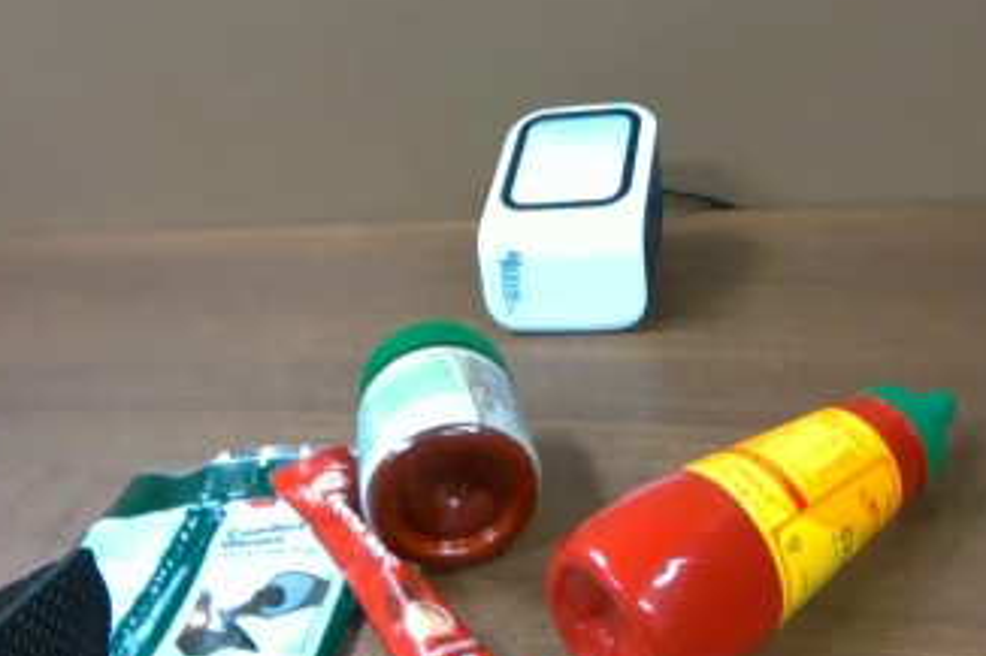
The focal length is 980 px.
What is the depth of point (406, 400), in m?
0.360
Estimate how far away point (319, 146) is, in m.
0.695
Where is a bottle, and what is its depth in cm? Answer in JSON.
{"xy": [688, 569], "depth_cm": 27.7}
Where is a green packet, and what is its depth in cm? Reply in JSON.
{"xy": [216, 569], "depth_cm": 36.7}
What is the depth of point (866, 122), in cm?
58.8
